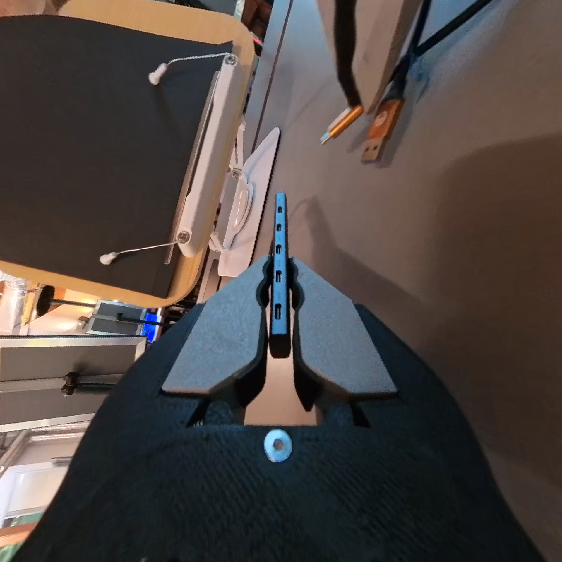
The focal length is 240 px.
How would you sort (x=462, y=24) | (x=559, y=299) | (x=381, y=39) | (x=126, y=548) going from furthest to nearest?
(x=462, y=24) → (x=381, y=39) → (x=559, y=299) → (x=126, y=548)

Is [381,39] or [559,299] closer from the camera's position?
[559,299]

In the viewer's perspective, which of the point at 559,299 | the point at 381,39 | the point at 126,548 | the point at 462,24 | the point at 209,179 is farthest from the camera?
the point at 209,179

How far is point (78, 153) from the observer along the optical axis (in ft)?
0.844

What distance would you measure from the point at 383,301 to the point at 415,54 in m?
0.130

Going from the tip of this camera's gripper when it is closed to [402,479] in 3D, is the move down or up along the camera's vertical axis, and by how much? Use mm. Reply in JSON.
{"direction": "down", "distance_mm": 53}

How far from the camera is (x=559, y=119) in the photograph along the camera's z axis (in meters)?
0.084

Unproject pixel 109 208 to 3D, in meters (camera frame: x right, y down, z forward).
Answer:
(-0.182, -0.076, 0.250)

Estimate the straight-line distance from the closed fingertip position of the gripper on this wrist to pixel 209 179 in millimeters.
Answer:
140

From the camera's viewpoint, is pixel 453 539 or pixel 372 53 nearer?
pixel 453 539

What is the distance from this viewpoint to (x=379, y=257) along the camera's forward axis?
0.138 metres

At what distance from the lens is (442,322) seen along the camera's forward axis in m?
0.102

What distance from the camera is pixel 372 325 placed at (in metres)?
0.085

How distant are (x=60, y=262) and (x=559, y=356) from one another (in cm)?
36.4

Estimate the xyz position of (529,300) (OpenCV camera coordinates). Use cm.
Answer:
(8.4, 0.7, 8.0)

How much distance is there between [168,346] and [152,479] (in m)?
0.038

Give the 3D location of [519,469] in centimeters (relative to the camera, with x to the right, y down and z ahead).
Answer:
(7.4, 5.8, 7.3)

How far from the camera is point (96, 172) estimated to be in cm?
25.4

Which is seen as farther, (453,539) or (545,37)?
(545,37)

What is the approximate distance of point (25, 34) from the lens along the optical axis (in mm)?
280

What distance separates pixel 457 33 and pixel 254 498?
8.49 inches

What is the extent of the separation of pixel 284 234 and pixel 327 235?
0.190 ft

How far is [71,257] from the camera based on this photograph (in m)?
0.247

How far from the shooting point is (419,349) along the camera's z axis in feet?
0.350

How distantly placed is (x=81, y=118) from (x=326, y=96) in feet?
0.882

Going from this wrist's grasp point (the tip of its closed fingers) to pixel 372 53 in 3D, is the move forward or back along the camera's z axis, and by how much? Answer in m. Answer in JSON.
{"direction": "back", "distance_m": 0.046}

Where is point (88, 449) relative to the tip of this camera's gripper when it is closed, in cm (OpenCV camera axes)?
(-4.3, 5.3, -10.0)
